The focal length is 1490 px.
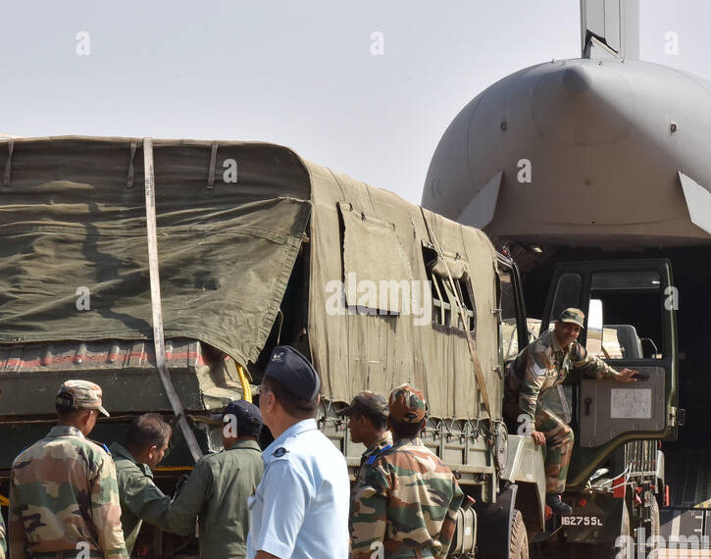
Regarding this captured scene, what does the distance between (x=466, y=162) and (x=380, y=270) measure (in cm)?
874

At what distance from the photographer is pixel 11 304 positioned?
7733 millimetres

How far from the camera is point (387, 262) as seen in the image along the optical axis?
350 inches

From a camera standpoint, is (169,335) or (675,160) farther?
(675,160)

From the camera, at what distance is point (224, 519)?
21.7 feet

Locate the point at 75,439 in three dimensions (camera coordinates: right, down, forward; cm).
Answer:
(-120, 68, 637)

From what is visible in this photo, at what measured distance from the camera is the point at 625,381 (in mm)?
12348

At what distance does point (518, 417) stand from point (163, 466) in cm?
450

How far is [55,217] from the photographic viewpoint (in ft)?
26.7

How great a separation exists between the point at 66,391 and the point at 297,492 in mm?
1909

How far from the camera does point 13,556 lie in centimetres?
637

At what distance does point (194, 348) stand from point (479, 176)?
10.3m

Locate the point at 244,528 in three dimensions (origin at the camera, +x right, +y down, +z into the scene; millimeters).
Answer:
(-497, 1114, 6657)

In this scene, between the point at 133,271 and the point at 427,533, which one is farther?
the point at 133,271

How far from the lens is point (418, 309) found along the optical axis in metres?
9.28

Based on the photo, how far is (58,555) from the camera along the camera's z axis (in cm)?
626

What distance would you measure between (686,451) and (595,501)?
7.00m

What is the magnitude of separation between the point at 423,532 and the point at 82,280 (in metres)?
2.39

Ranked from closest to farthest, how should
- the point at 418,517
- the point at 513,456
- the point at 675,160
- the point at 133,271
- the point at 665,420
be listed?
the point at 418,517, the point at 133,271, the point at 513,456, the point at 665,420, the point at 675,160

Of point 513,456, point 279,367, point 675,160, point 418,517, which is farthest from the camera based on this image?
point 675,160

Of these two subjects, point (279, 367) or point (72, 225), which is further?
point (72, 225)

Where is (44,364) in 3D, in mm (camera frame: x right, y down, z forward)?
(-1514, 414, 7287)

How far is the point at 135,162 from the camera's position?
820 cm
